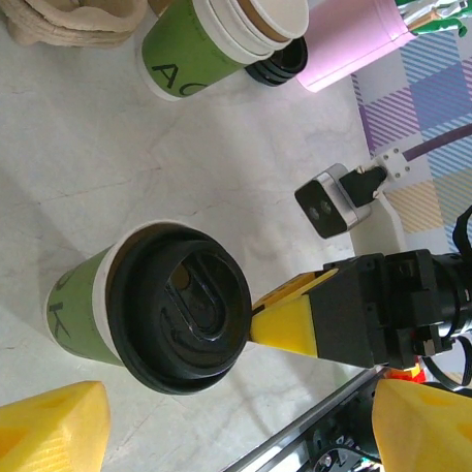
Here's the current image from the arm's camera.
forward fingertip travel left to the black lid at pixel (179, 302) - 10 centimeters
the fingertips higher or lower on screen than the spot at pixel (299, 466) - higher
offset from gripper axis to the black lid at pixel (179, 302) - 3 centimeters left; 4 centimeters down
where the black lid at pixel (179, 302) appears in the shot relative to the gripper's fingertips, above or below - above
